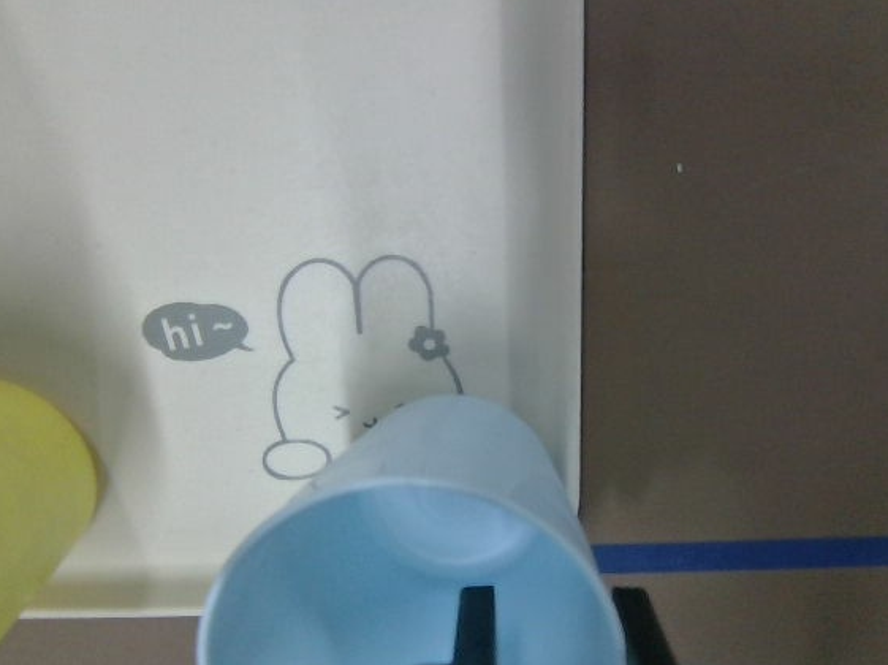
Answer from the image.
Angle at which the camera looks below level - 76°
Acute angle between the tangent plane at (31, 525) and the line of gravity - 9°
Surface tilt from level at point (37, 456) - 81°
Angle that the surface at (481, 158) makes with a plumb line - 88°
